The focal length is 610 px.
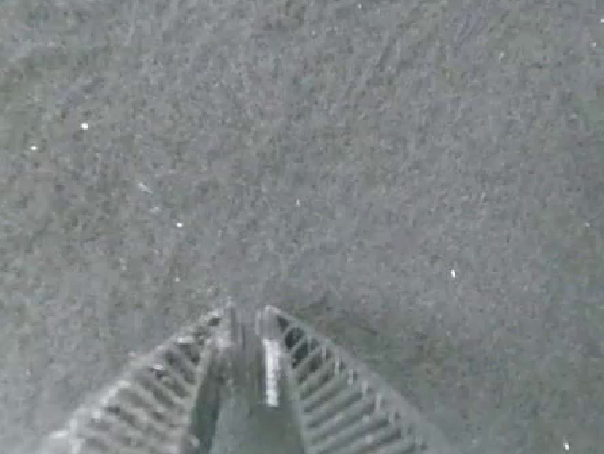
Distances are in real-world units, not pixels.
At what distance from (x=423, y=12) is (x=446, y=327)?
0.07m

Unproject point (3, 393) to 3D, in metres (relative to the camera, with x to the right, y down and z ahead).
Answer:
(-0.063, 0.035, 0.127)

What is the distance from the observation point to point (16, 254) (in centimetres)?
12.9

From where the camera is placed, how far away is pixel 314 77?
0.14 meters

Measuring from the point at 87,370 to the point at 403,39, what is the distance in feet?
0.33

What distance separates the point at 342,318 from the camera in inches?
5.37

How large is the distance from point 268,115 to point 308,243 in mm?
30

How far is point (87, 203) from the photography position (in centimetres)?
13.1

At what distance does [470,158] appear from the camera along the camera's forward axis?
0.465 ft

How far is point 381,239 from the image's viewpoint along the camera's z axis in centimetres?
13.8

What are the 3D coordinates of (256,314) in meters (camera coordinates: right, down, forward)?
(-0.010, 0.019, 0.134)

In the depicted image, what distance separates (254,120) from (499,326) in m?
0.07

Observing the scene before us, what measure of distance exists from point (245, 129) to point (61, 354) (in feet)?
0.21

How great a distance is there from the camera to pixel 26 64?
13.1cm

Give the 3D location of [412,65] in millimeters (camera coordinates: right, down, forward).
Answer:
(25, -37, 141)

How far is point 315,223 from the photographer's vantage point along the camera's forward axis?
13.7cm

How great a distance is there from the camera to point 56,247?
0.427ft

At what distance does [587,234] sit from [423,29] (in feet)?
0.20
